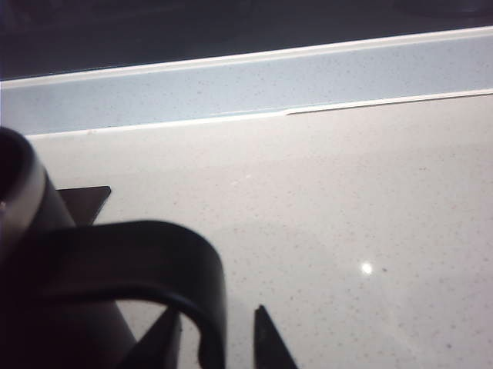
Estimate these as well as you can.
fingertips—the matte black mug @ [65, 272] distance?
From the fingertips, the distance to the matte black mug @ [65, 272] comes to 4.7 cm.
